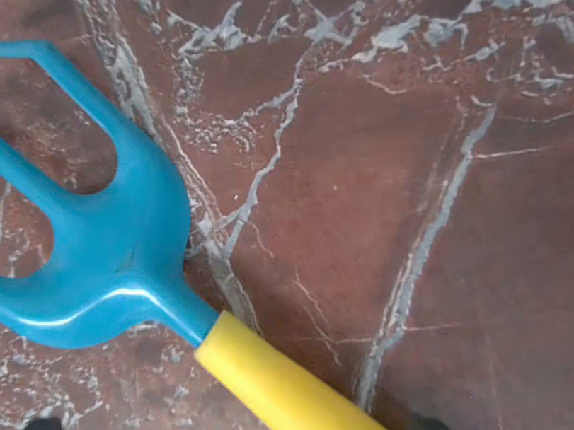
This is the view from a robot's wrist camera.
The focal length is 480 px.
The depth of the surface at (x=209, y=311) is 0.155 meters.
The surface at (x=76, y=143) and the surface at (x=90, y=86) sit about 0.020 meters from each other.
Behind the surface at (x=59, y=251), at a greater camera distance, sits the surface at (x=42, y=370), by 0.024 meters.
